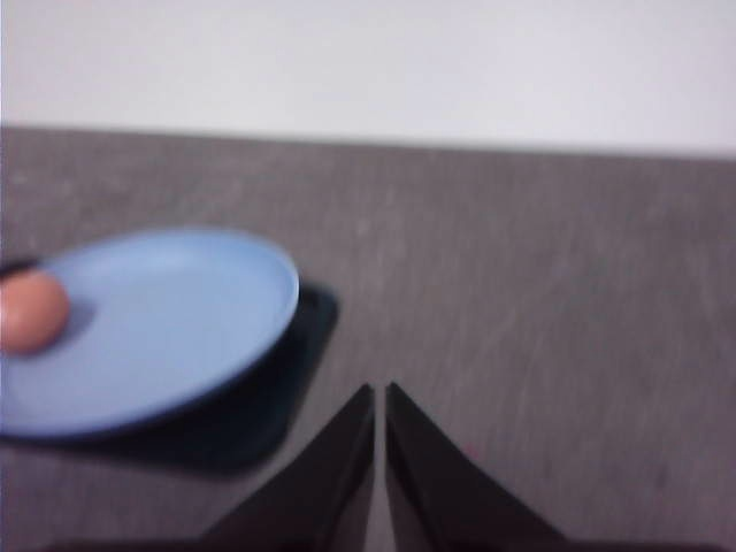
**Question:** Depth order question: does pixel 551,68 come after pixel 289,436 going away from the camera?
**Answer:** Yes.

**Question:** Find how much deeper pixel 437,306 is than pixel 51,365 in this image.
**Answer:** 65 millimeters.

**Question:** If you stretched a string from pixel 636,66 straight to pixel 51,365, how long would it be?
**Answer:** 665 millimeters.

**Question:** How far does pixel 70,38 sit from pixel 437,306?
**Answer:** 651 millimeters.

